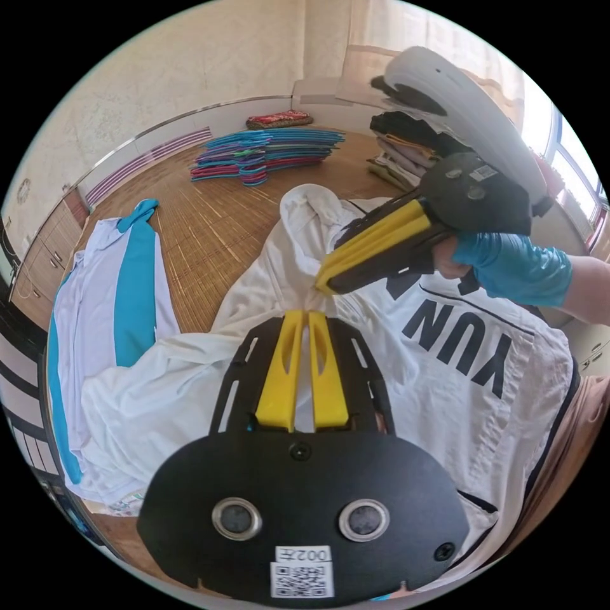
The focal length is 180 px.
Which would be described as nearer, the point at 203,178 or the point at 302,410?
the point at 302,410

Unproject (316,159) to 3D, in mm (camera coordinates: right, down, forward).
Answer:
(27, -485, 458)

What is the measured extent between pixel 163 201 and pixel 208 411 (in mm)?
636

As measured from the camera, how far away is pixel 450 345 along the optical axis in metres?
0.171

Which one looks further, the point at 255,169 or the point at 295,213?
the point at 255,169

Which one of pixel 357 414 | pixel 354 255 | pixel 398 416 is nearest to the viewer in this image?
pixel 357 414

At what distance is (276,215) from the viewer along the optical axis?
1.013ft

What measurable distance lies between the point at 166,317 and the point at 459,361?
37.2 centimetres

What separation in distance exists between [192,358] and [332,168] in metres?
0.629

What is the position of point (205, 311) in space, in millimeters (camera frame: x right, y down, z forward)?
(-131, 2, 207)

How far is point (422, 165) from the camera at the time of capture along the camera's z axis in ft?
1.079

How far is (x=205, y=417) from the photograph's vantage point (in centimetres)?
13.9

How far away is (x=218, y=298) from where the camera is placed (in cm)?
21.6

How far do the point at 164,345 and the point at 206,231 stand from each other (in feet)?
0.755

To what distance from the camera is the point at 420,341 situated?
0.178 meters

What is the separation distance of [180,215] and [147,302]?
25.5 centimetres

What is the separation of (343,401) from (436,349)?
17.1cm

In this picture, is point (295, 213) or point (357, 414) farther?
point (295, 213)

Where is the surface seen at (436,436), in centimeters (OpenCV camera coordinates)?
(12.6, 12.3, 12.1)

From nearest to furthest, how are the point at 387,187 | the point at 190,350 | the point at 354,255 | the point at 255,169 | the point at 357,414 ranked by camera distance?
the point at 357,414 → the point at 354,255 → the point at 190,350 → the point at 255,169 → the point at 387,187

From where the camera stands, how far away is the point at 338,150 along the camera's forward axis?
0.609 m

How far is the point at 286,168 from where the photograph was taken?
0.458 metres

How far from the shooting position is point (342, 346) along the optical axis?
0.298 ft
